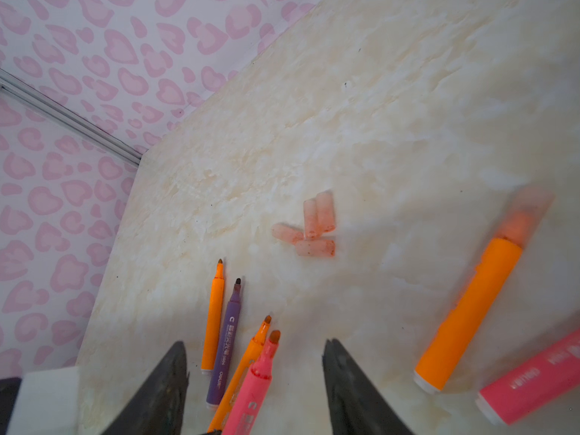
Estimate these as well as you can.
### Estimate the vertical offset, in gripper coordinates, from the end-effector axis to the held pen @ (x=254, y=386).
It's 2.5 inches down.

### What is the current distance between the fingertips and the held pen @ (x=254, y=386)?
Close to 2.7 inches.

